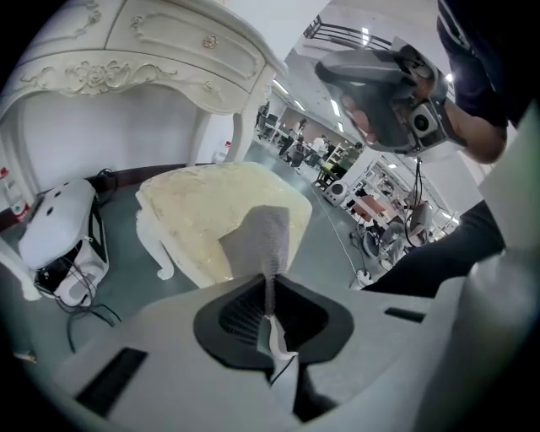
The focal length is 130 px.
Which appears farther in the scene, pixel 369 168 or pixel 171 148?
pixel 369 168

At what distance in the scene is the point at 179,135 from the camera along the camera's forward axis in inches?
21.68

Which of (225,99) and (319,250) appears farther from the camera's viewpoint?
(319,250)

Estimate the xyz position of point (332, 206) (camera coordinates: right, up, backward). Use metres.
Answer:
(1.078, 0.094, -1.994)

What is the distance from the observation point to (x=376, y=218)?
2286 mm

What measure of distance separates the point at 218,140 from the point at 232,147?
0.441m

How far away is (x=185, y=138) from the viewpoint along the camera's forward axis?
590 millimetres

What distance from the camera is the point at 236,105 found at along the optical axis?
1.006 ft

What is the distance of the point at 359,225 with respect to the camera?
186.6cm

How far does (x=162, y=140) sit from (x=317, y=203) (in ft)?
5.825

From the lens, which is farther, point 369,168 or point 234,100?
point 369,168

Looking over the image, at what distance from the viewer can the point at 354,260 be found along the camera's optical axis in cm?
110.8

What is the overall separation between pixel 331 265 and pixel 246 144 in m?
1.006

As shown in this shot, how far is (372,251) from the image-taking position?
4.369 feet

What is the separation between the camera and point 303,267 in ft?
2.586

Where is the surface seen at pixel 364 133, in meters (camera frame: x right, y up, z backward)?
(0.110, 0.089, -0.111)

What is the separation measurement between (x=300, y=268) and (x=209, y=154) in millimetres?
985
